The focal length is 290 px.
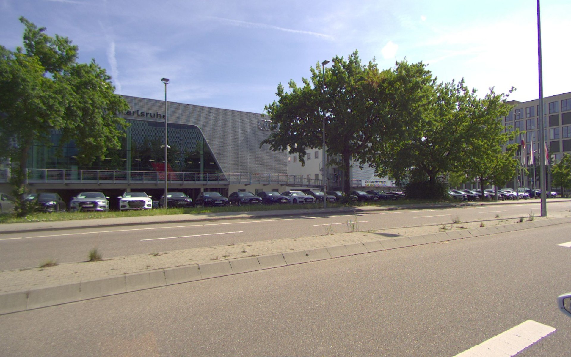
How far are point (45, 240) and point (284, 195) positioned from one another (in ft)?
55.5

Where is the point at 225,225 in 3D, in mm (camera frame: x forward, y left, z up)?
(11145, 2367, -1634)

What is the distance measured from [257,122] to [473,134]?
83.2ft

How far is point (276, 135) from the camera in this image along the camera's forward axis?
2208 centimetres

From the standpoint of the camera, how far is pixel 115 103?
53.1 feet

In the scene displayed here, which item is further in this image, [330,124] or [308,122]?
[308,122]

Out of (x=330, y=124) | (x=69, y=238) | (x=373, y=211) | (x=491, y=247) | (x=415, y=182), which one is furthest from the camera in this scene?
(x=415, y=182)

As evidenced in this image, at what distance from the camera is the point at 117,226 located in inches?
456

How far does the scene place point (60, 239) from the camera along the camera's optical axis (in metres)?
8.41

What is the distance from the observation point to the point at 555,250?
6.44 m

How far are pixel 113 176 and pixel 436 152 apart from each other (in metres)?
34.5

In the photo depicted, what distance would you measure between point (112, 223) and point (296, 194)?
14.9 metres

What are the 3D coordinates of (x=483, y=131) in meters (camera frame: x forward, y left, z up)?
(25.21, -16.84, 4.08)

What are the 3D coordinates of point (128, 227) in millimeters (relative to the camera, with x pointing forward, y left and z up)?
(11013, 5979, -1694)

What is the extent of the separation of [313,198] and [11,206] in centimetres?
1901

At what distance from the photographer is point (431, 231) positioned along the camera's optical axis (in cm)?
767

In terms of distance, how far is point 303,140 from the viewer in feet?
71.6

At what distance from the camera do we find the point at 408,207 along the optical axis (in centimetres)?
2094

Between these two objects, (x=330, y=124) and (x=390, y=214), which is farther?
(x=330, y=124)

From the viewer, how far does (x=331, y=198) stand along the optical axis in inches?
1040

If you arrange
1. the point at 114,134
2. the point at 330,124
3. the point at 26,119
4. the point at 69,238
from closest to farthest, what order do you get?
the point at 69,238
the point at 26,119
the point at 114,134
the point at 330,124

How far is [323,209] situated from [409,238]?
11.3 metres

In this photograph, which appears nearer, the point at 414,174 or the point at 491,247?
the point at 491,247
